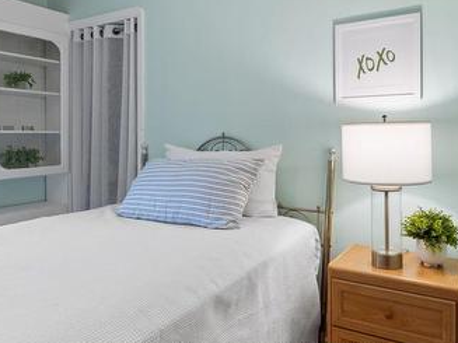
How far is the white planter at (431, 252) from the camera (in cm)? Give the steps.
Edge pixels: (416, 252), (447, 252)
Actual size ≈ 13.6 cm
Size in pixels = 447 - 416 = 31 px
Focal length ≈ 390 px
Depth = focal length · actual size / size in pixels = 390 · 13.6 / 31 = 171.1 cm
